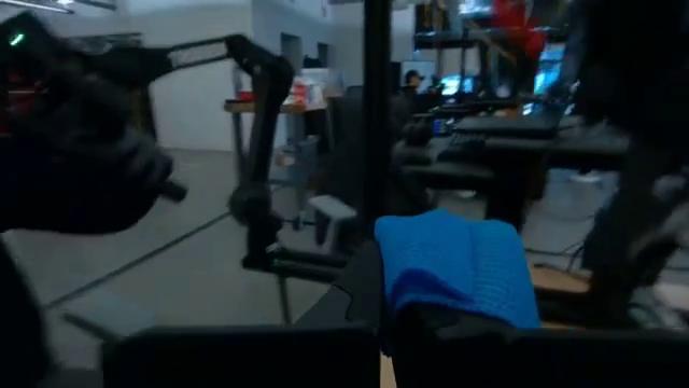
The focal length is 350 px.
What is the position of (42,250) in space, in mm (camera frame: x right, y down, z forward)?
(-2225, 395, 2509)

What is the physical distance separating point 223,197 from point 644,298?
351.5 centimetres

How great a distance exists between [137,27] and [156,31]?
0.310m

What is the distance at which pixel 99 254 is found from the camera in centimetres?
243.4

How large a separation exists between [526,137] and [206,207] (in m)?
3.017

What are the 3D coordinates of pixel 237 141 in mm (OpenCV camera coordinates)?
(-925, -456, 2914)

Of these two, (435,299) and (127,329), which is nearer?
(435,299)

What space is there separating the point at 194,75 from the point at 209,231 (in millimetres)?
3028

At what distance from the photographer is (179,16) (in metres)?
4.938

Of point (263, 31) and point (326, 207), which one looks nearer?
point (326, 207)

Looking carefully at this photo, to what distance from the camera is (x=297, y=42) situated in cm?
538.6

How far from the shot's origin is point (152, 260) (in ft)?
7.732

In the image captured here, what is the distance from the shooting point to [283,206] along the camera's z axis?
10.612ft

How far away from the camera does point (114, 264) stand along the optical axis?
2295 mm

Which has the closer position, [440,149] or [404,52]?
[440,149]

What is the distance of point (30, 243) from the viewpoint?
2628 millimetres

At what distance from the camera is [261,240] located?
0.689 metres

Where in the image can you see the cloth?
(458, 264)
